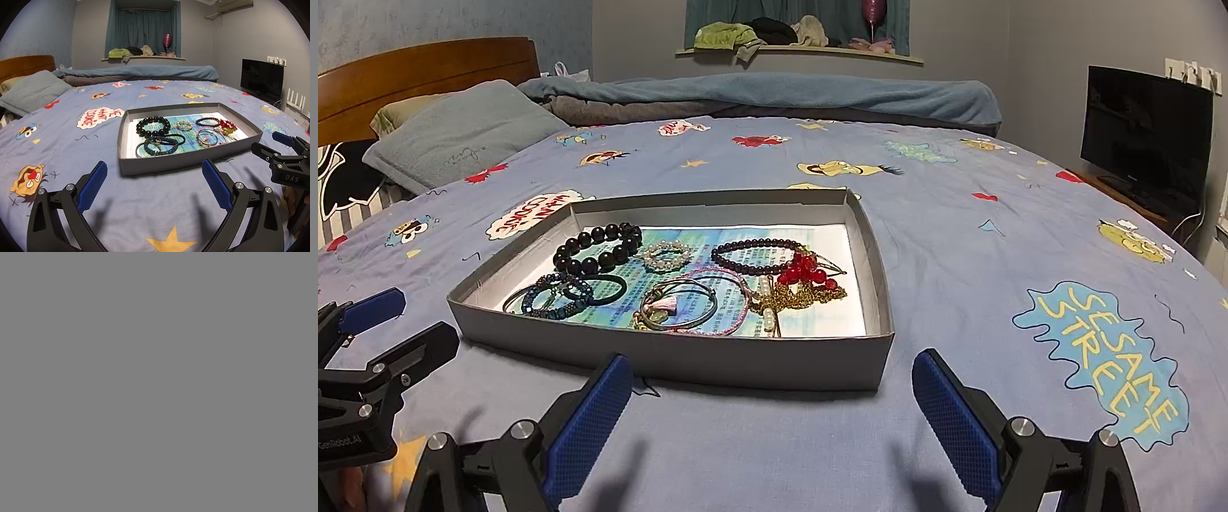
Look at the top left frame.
### Distance of the surface at x=173, y=76 from the lens? Use centimetres.
About 109.8cm

### Let me know the depth of the blue cartoon-print sheet at pixel x=81, y=155. Use centimetres.
About 19.6cm

### How far is it from the jewelry tray at pixel x=180, y=165 over to the walls at pixel x=222, y=50? Use centimetres.
About 253.3cm

### How far does the walls at pixel x=222, y=50 lie from the point of view of this shot? Use centimetres.
About 169.0cm

### How much distance separates the camera from the rolled blue blanket at pixel x=139, y=70? Use centimetres.
About 106.2cm

